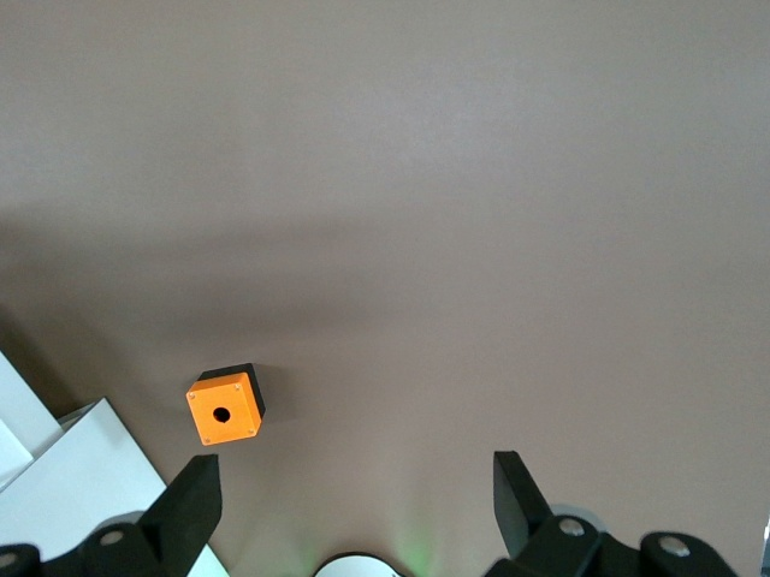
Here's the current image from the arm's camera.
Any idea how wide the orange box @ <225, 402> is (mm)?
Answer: 87 mm.
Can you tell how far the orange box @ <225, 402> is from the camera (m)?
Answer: 0.589 m.
